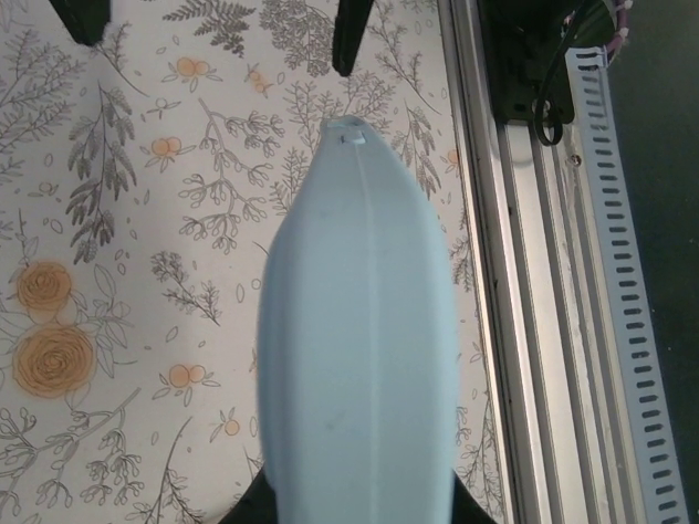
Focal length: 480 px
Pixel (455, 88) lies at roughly 0.37 m from the camera.
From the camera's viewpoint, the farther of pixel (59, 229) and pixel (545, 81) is pixel (545, 81).
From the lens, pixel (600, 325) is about 0.36 m away.
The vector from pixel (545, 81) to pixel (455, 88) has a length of 0.07 m.
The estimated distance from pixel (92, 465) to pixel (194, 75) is 0.24 m.
